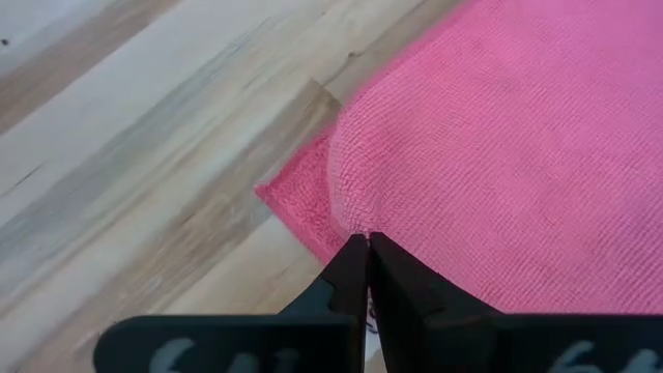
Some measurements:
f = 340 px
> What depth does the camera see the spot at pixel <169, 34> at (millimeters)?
185 mm
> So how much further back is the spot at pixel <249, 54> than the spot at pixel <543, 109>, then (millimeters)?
29 mm
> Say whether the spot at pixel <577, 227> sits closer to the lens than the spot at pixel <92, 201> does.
yes
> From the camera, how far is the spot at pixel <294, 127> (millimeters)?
167 mm
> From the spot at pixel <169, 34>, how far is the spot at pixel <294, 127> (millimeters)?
93 mm
